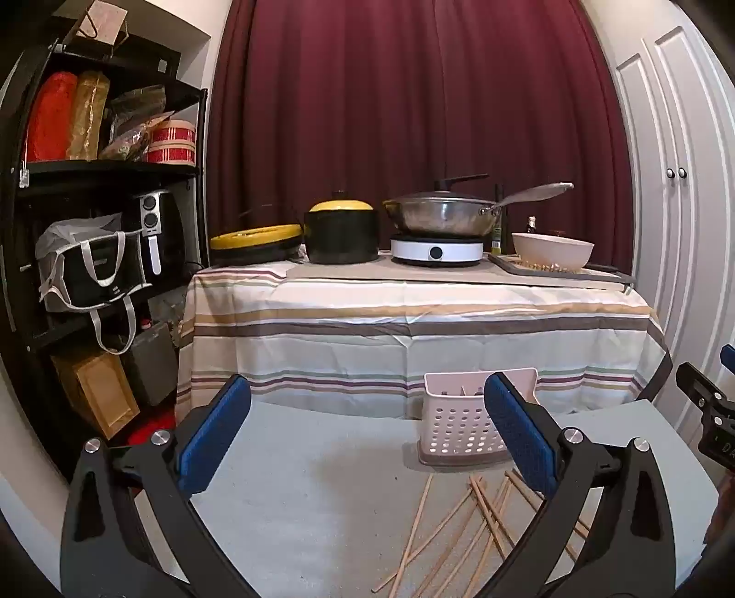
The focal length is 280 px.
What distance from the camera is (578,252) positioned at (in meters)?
0.53

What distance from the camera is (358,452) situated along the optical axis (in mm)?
435

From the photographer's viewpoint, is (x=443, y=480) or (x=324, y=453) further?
(x=324, y=453)

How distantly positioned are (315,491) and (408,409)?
324 millimetres

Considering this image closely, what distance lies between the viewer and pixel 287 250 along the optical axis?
2.654ft

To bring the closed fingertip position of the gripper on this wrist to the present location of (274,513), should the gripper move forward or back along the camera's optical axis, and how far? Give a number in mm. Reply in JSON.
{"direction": "forward", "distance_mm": 171}

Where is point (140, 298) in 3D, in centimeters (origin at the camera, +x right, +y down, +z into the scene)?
(-67.5, 0.4, 64.3)

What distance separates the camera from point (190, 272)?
36.39 inches

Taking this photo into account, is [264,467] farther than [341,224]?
No

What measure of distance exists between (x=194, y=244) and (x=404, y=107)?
3.205 ft

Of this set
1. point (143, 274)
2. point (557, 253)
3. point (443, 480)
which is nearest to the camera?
point (443, 480)

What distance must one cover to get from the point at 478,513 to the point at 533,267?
0.55 metres

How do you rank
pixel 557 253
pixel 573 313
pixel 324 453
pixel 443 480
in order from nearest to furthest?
1. pixel 443 480
2. pixel 324 453
3. pixel 573 313
4. pixel 557 253

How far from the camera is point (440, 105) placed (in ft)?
2.86

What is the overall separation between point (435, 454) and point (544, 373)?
1.094 ft

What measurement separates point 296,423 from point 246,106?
120.9 centimetres

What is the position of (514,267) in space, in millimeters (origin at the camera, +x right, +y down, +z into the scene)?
(356, -73, 622)

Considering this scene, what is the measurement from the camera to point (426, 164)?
3.267 feet

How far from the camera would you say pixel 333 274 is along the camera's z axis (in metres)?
0.68

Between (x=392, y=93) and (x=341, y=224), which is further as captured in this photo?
(x=392, y=93)

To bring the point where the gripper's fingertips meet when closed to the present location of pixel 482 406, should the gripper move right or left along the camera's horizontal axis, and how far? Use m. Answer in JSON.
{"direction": "right", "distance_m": 0.161}

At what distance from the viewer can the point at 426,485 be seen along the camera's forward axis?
14.08 inches

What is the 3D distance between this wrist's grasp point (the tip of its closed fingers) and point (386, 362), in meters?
0.48

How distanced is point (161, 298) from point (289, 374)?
0.58 metres

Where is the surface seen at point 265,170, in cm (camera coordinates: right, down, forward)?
(-42.8, -53.0, 104.5)

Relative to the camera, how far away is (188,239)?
0.93 metres

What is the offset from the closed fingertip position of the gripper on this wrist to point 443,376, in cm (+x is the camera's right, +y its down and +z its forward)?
(11.7, 8.7, 28.7)
